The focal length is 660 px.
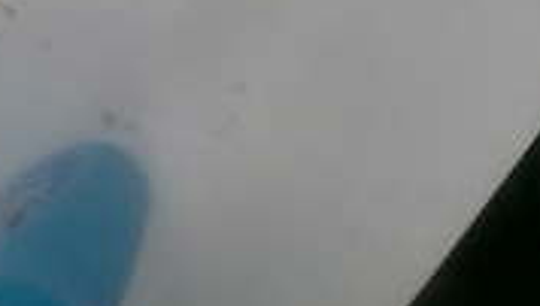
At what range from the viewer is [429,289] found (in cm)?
52.1

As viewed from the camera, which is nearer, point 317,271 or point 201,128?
point 201,128

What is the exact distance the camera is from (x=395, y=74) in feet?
0.984

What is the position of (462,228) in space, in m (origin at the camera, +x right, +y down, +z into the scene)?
(0.085, 0.034, 0.320)

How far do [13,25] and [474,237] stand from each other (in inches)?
14.68

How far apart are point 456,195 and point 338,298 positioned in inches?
2.81

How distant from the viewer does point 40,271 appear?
0.166 m

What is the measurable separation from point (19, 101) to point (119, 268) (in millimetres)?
103

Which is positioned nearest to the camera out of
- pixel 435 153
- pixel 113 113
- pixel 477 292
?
pixel 113 113

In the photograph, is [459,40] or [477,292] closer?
[459,40]

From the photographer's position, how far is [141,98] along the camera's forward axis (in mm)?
289

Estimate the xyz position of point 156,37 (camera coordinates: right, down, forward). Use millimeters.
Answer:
(-50, -51, 284)

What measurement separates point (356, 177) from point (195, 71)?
8.7 centimetres

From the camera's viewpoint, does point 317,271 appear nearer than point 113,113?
No

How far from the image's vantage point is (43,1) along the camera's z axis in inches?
10.79

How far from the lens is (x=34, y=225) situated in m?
0.194

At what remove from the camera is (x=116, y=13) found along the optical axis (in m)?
0.279

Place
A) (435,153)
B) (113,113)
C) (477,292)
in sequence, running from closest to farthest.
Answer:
1. (113,113)
2. (435,153)
3. (477,292)

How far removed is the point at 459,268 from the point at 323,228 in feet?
0.812

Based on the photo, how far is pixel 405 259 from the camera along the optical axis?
31.9 cm

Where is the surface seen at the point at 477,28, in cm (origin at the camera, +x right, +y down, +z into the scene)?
(8.8, -5.5, 30.0)

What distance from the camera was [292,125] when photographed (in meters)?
0.300

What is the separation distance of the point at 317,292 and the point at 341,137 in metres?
0.074
